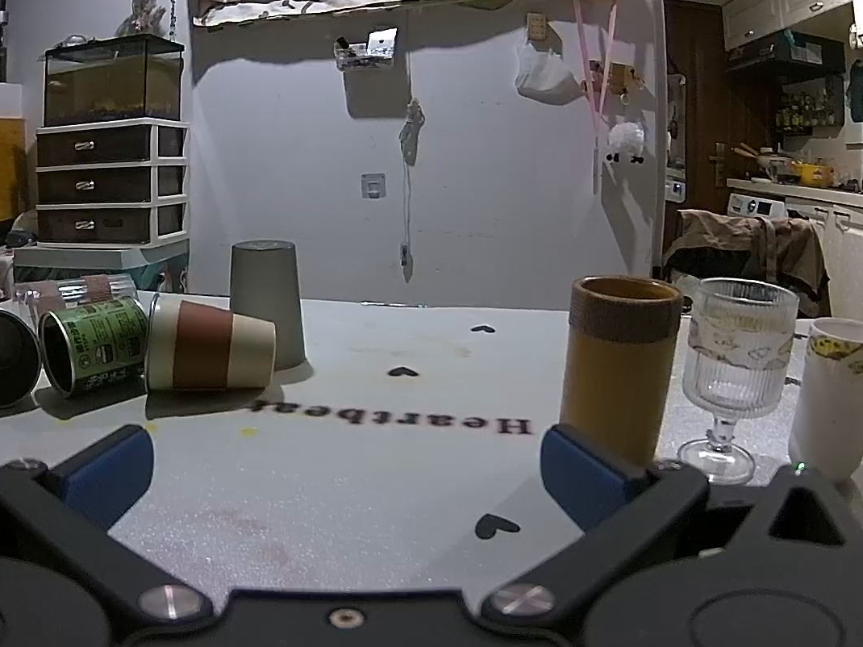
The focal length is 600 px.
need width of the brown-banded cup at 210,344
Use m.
0.072 m.
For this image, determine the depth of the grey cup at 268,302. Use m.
0.553 m.
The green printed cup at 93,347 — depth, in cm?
45.8 cm.
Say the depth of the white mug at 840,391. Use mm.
276 mm.
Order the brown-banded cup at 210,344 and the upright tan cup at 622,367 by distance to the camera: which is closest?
The upright tan cup.
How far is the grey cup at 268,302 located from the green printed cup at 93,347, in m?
0.168 m.
